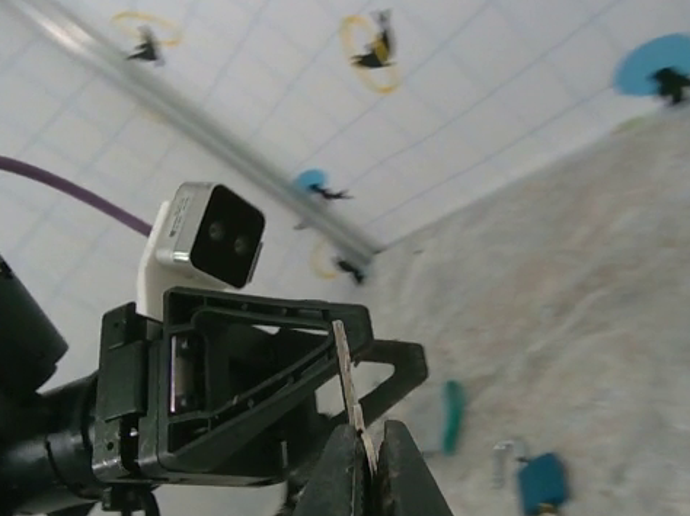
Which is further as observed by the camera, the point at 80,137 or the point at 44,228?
the point at 80,137

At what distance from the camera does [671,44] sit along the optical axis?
1.723 feet

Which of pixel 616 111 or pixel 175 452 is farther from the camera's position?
pixel 616 111

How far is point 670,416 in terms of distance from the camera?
1.169 ft

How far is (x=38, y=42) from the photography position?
0.836 m

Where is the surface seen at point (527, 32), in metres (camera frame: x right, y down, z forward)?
(0.189, -0.234, 0.578)

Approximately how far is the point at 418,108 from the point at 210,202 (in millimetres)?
522

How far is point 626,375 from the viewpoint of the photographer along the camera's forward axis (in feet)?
1.320

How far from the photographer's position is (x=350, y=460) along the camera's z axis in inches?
3.14

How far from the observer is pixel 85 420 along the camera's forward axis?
241 mm

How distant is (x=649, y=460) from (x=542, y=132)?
0.428m

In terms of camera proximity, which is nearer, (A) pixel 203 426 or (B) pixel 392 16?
(A) pixel 203 426

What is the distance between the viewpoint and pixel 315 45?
709 mm

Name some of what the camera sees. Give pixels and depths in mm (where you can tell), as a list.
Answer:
- key (345, 371)
- teal strip (451, 414): 520 mm

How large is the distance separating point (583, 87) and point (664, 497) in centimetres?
43.0

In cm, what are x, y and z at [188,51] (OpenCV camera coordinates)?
(-22.3, -29.5, 80.9)

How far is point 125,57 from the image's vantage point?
870mm

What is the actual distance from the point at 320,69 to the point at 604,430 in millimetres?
547
